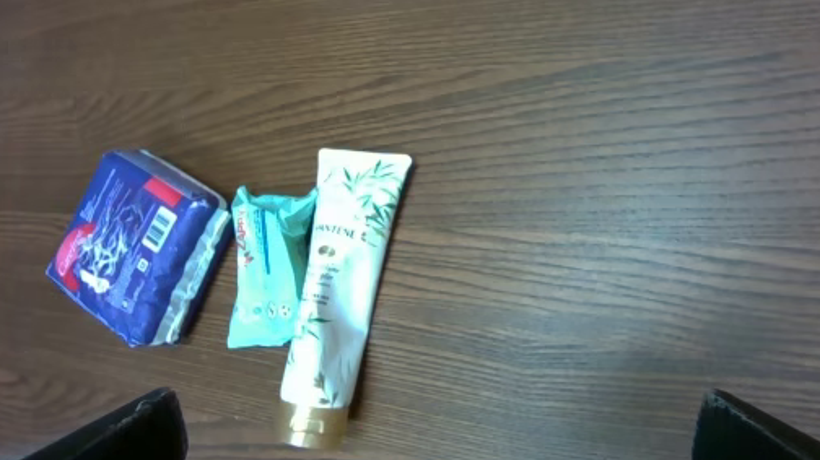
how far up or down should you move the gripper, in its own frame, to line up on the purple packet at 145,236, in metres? down 0.106 m
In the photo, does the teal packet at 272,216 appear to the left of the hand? yep
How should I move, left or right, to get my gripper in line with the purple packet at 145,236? left
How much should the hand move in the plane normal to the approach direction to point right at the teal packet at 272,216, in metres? left 0.124 m / down 0.087 m
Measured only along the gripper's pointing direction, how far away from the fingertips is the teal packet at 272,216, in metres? 0.288 m
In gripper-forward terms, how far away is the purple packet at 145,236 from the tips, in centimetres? 29.4 cm
